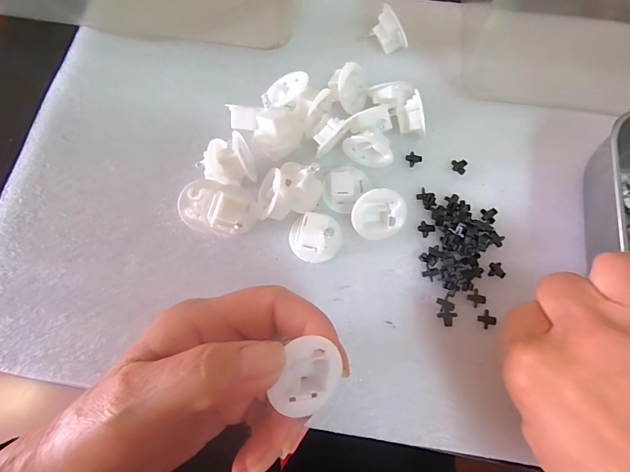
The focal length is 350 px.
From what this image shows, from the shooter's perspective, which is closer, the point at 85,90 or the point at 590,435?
the point at 590,435

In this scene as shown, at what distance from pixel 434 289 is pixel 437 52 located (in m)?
0.18

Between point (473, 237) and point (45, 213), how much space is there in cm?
26.9

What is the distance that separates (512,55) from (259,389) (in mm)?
278

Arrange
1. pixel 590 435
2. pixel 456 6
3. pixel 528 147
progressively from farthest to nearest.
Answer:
pixel 456 6
pixel 528 147
pixel 590 435

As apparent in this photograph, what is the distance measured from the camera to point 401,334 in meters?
0.21

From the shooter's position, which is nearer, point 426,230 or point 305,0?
point 426,230

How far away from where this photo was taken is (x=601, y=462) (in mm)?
118

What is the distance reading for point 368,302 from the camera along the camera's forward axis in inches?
8.44

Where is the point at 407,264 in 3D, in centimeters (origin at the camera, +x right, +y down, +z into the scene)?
(5.8, 1.8, 22.1)

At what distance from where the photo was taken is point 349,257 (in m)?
0.22

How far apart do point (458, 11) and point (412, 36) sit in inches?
1.70

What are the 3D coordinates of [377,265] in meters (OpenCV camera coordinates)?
(0.039, 0.018, 0.221)

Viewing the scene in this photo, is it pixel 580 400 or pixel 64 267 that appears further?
pixel 64 267

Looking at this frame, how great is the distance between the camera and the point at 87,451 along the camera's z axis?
134 millimetres

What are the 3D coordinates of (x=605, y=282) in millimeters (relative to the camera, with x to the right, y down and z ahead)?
(126, 20, 153)

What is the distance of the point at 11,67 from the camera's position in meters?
0.30

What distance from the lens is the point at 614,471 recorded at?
0.12 metres

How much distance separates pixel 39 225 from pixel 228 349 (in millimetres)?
177

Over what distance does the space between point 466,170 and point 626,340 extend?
136 mm

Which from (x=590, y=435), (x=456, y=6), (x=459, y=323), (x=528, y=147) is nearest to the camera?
(x=590, y=435)

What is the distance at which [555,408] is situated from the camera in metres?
0.13

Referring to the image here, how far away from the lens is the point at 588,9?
10.62 inches
